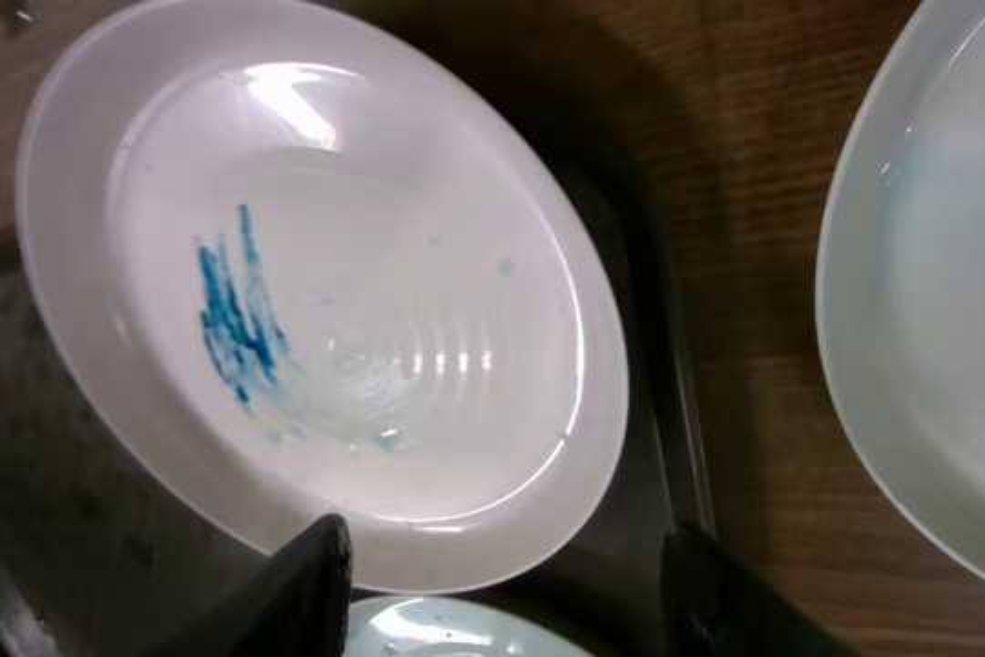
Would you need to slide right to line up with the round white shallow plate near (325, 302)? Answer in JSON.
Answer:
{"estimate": false}
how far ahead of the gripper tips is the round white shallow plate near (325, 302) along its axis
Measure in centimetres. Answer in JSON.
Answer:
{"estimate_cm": 9.5}
